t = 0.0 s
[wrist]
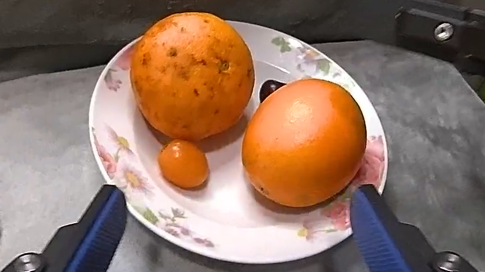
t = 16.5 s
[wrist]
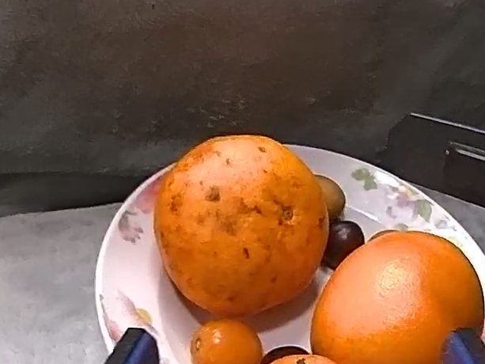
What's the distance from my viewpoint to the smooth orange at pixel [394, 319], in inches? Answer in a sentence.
The estimated depth of the smooth orange at pixel [394, 319] from the camera is 6.1 inches.

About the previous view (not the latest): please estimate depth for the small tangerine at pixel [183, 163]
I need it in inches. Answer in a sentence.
The camera is separated from the small tangerine at pixel [183, 163] by 7.2 inches.

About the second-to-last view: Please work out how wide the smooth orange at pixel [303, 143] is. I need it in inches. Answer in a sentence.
The estimated width of the smooth orange at pixel [303, 143] is 2.4 inches.

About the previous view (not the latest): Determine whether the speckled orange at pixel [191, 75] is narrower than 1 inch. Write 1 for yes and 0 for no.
0

